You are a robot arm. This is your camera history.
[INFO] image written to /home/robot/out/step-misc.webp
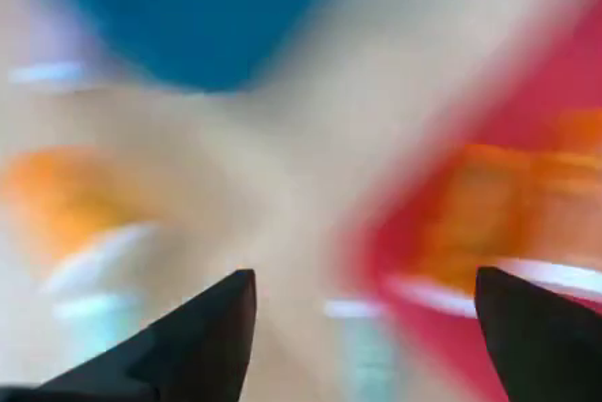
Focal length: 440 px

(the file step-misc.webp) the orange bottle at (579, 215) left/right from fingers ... 0.105 m to the right
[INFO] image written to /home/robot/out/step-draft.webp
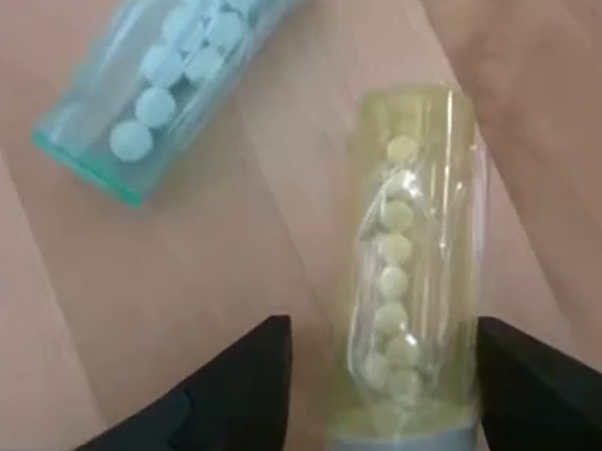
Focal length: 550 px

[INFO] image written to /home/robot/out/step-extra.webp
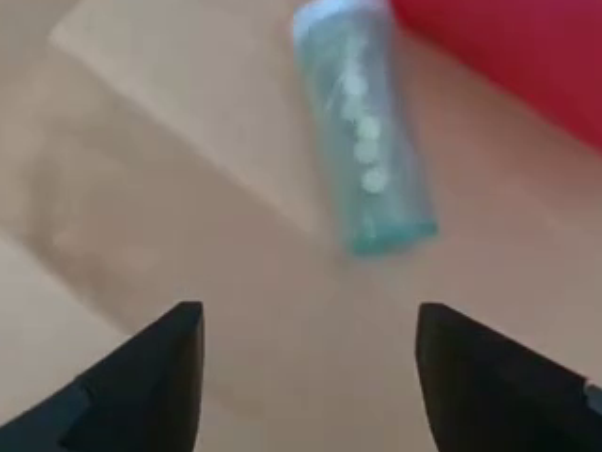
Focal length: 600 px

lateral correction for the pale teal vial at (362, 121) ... Right
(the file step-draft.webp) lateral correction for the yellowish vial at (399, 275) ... 0.002 m to the right
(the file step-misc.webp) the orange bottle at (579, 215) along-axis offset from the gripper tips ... 0.097 m
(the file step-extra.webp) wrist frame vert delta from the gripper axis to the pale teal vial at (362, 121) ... 0.026 m up
